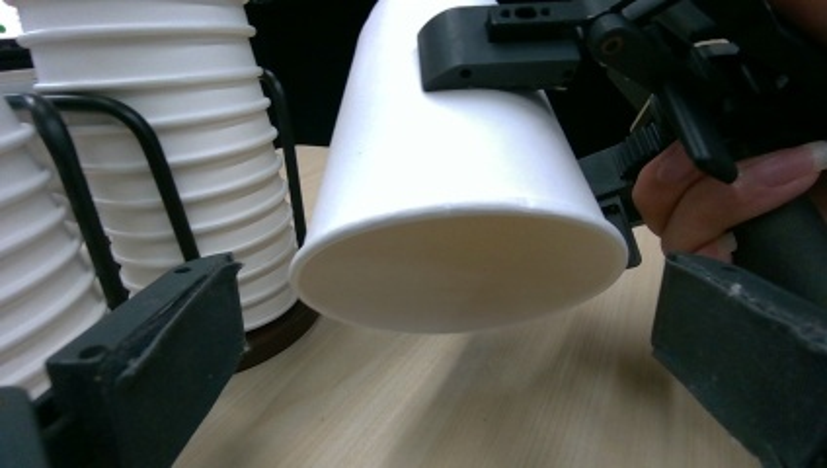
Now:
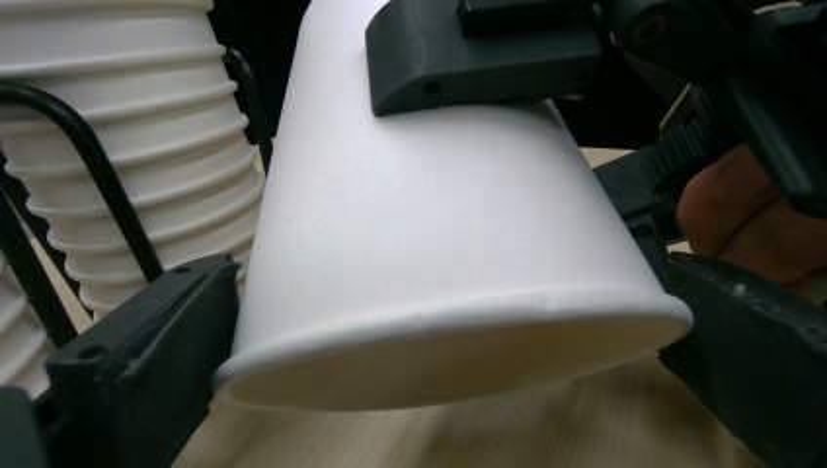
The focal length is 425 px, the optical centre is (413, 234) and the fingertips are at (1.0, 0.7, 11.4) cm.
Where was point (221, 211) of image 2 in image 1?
[251, 210]
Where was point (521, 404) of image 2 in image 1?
[514, 373]
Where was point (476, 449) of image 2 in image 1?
[472, 411]
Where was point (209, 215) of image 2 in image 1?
[242, 212]
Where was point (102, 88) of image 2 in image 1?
[165, 101]
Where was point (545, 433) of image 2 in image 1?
[532, 397]
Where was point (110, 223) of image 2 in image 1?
[160, 214]
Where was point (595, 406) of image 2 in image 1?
[575, 376]
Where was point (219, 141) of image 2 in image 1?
[253, 149]
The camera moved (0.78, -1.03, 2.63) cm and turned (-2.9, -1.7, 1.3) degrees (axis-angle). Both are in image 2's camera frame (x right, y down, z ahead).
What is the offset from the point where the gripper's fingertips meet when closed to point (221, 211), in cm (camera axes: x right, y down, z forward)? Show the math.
Match in image 1: (251, 210)
Lens distortion: small
With the camera's turn undone = (251, 210) rotated by (2.9, 1.7, -1.3) degrees = (264, 192)
Disparity in x = 264 - 221 = 43 px
Pixels from centre = 264 - 413 = -149 px
Depth = (focal length * move right - pixels from centre * move ahead) / disparity = (425 * 0.78 - (-149) * 2.63) / 43 = (331.5 - (-391.87)) / 43 = 723.37 / 43 = 16.8 cm
Right of the camera = (x - centre x) * depth / focal length = (221 - 413) * 16.8 / 425 = -7.6 cm
Down from the camera = (y - centre y) * depth / focal length = (211 - 234) * 16.8 / 425 = -0.9 cm
Offset = (right, down, depth) - fingertips = (-7.6, -0.9, 16.8) - (1.0, 0.7, 11.4) = (-8.6, -1.6, 5.4) cm
Would closing now pinch that exact spot? no
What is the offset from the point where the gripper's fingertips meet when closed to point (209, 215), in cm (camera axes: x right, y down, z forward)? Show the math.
Match in image 1: (242, 212)
Lens distortion: small
With the camera's turn undone = (242, 212) rotated by (2.9, 1.7, -1.3) degrees = (255, 194)
Disparity in x = 255 - 209 = 46 px
Pixels from centre = 255 - 413 = -158 px
Depth = (focal length * move right - pixels from centre * move ahead) / disparity = (425 * 0.78 - (-158) * 2.63) / 46 = (331.5 - (-415.54)) / 46 = 747.04 / 46 = 16.2 cm
Right of the camera = (x - centre x) * depth / focal length = (209 - 413) * 16.2 / 425 = -7.8 cm
Down from the camera = (y - centre y) * depth / focal length = (215 - 234) * 16.2 / 425 = -0.7 cm
Offset = (right, down, depth) - fingertips = (-7.8, -0.7, 16.2) - (1.0, 0.7, 11.4) = (-8.8, -1.4, 4.8) cm
Would closing now pinch that exact spot? no
